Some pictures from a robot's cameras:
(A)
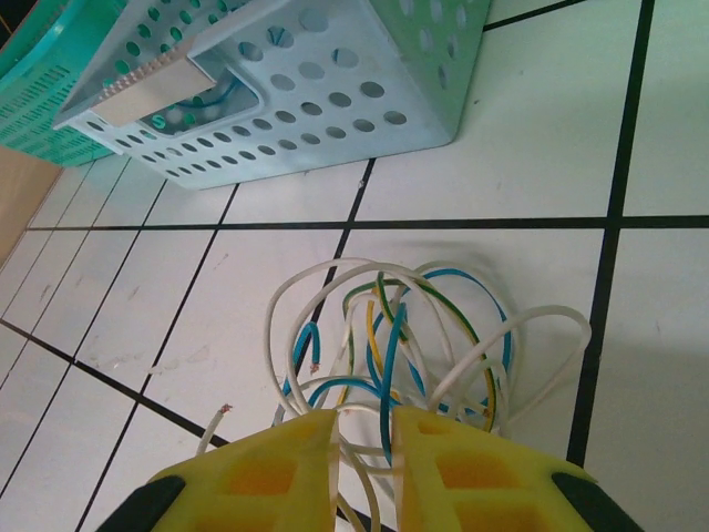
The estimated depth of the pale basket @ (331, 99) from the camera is 16.0cm.
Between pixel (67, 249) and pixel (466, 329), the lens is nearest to pixel (466, 329).
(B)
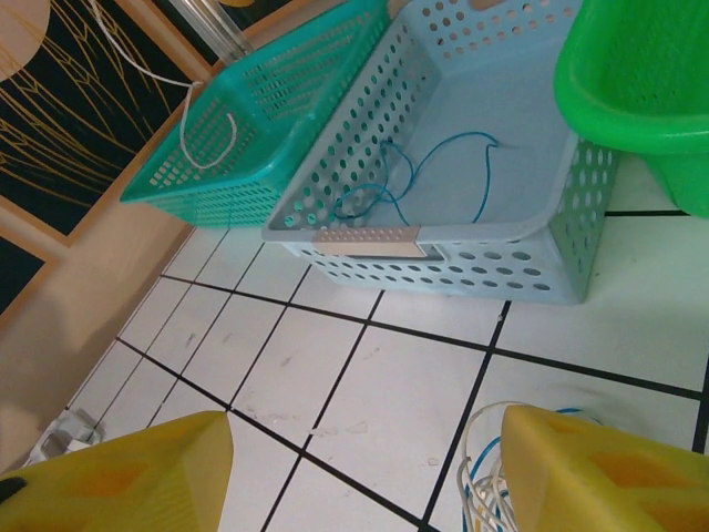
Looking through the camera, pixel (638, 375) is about 20.2cm away.
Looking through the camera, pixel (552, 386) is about 22.2cm away.
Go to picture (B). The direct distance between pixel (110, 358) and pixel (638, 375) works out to 56.9cm.
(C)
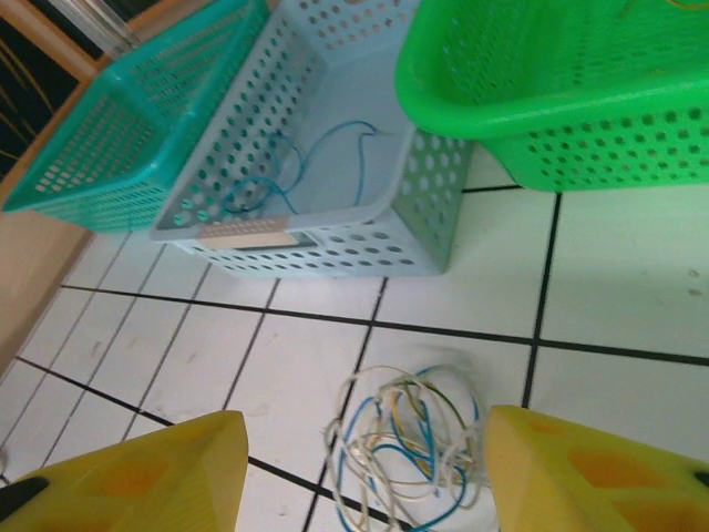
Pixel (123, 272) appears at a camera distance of 50.1cm.
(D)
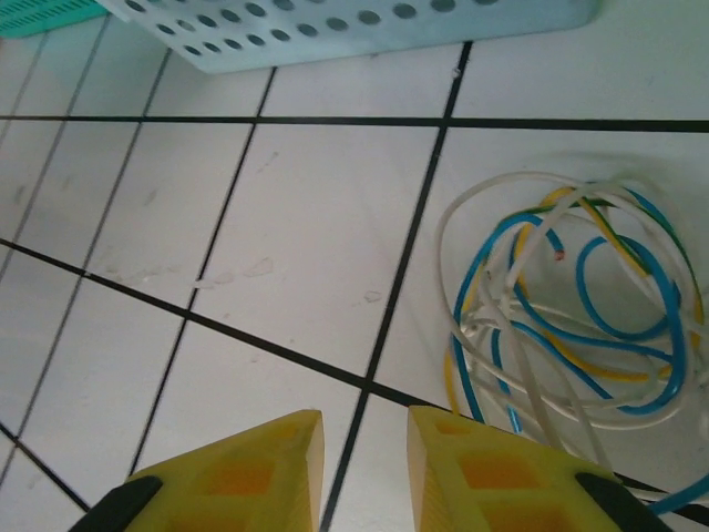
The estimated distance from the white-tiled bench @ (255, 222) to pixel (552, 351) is 13.3cm.
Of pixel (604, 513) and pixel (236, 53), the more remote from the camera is pixel (236, 53).
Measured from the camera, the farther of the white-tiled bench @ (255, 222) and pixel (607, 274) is the white-tiled bench @ (255, 222).
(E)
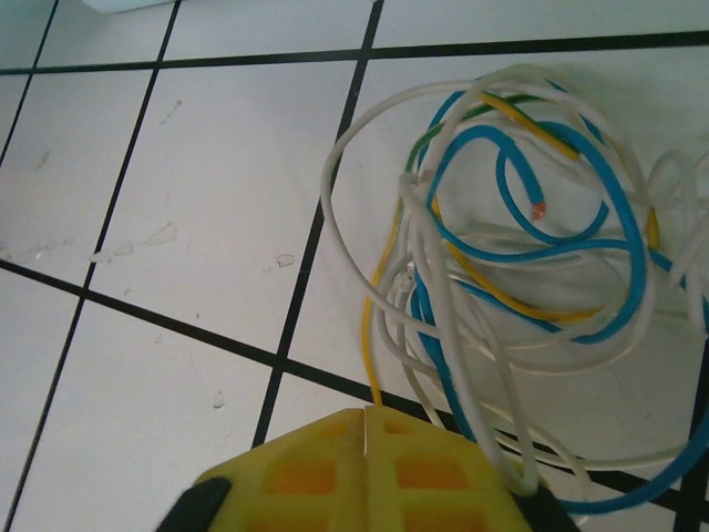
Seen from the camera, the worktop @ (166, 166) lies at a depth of 16.9cm.
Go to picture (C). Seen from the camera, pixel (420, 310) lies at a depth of 26.3cm.
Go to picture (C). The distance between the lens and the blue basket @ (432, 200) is 24.8cm.
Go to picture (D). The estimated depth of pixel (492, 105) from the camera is 15.5cm.
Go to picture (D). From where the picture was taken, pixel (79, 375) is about 23.3cm away.
